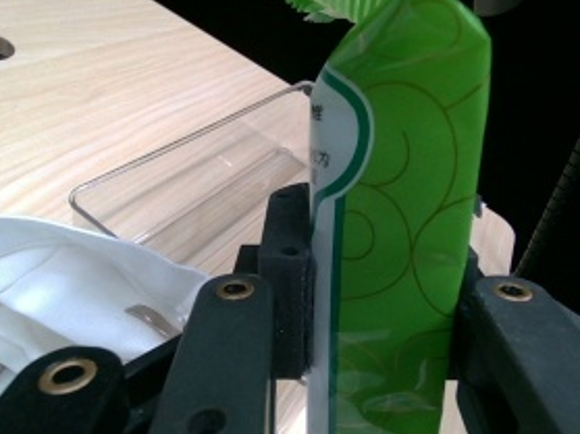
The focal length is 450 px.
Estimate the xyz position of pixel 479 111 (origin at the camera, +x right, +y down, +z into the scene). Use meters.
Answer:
(0.029, -0.016, 0.068)

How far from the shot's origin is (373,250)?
0.250 feet

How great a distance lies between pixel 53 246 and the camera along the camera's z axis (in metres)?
0.193

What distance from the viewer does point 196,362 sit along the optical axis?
6.1 centimetres

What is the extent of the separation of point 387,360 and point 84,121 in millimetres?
379

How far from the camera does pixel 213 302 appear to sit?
0.242 ft

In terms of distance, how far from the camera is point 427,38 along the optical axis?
6.5 cm

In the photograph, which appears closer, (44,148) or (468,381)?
(468,381)

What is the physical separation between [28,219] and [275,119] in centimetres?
35.3

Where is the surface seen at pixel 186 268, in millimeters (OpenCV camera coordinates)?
(-41, 21, 184)

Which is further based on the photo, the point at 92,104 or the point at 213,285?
the point at 92,104

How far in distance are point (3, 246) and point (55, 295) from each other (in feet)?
0.099

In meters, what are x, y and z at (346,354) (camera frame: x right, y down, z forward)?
(0.011, 0.025, 0.083)

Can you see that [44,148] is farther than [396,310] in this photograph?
Yes

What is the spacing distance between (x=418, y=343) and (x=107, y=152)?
0.347 meters

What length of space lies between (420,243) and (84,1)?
0.587 meters

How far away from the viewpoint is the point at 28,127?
1.194 ft

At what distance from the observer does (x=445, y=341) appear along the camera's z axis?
3.15 inches

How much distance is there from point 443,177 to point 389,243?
14mm

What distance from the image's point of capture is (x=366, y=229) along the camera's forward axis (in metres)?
0.075

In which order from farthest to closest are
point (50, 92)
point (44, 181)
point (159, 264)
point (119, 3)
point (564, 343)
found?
point (119, 3)
point (50, 92)
point (44, 181)
point (159, 264)
point (564, 343)

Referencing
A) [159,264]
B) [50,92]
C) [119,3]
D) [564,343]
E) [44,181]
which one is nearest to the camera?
[564,343]

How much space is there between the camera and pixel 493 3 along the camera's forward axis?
134 millimetres
